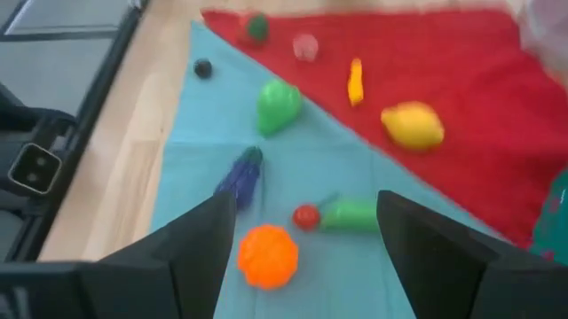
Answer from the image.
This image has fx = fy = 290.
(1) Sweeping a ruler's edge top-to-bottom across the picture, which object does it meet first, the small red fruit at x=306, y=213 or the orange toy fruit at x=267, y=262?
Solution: the small red fruit
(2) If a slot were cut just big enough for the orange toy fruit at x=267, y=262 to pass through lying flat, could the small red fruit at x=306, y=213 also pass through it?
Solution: yes
